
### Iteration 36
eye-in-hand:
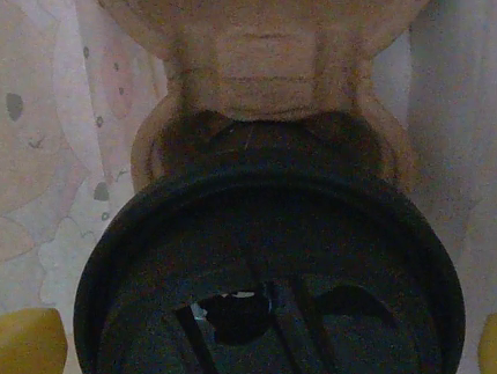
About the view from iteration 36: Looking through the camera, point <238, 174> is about 90 mm away.

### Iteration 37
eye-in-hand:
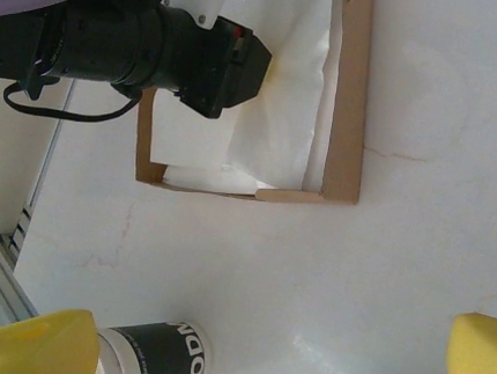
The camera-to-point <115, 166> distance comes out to 555 mm.
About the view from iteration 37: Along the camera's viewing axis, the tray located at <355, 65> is 331 mm out.
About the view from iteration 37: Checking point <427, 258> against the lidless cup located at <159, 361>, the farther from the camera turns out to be the lidless cup located at <159, 361>.
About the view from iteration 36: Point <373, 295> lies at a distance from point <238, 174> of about 34 mm.
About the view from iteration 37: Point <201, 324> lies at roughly 453 mm from the camera.
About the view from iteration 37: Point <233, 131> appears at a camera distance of 409 mm.
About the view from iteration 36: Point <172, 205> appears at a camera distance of 91 mm.
